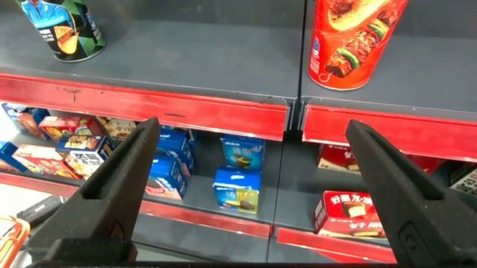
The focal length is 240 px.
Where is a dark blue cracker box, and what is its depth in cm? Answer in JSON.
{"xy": [244, 149], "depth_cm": 58.7}
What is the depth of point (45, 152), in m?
0.626
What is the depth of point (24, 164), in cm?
66.5
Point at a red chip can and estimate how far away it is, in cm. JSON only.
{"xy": [355, 22], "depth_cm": 20.8}
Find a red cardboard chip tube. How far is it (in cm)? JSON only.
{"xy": [345, 215], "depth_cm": 48.1}
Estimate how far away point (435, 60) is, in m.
0.279
